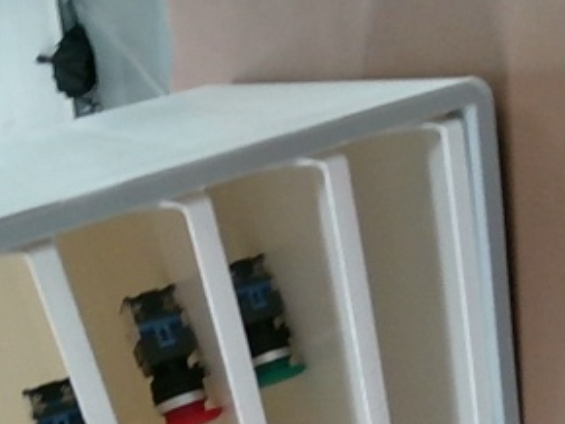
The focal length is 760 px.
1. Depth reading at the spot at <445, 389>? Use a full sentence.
The image puts the spot at <445, 389> at a depth of 43.9 cm.
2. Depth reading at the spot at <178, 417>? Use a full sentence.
The image puts the spot at <178, 417> at a depth of 39.8 cm.
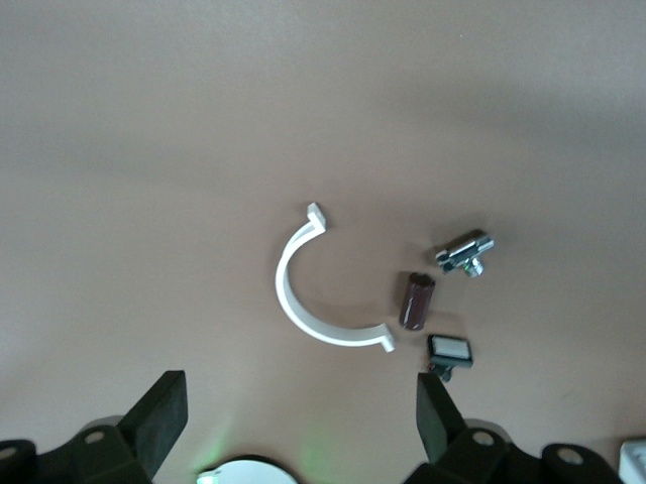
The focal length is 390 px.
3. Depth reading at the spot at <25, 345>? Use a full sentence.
The image puts the spot at <25, 345> at a depth of 55.6 cm.
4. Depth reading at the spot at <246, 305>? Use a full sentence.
The image puts the spot at <246, 305> at a depth of 48.4 cm.
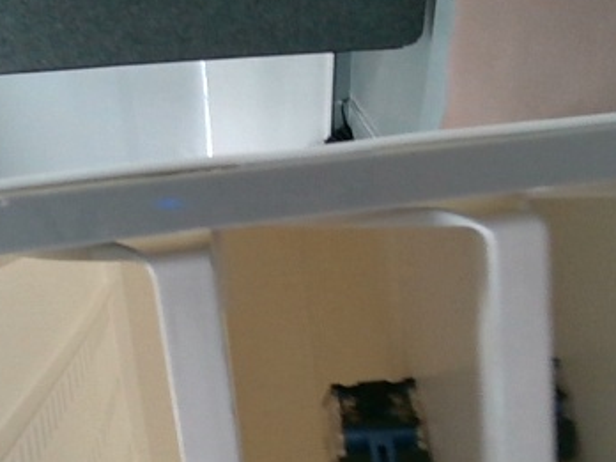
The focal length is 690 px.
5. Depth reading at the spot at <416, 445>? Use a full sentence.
The image puts the spot at <416, 445> at a depth of 22.7 cm.
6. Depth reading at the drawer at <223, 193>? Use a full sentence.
The image puts the drawer at <223, 193> at a depth of 12.5 cm.
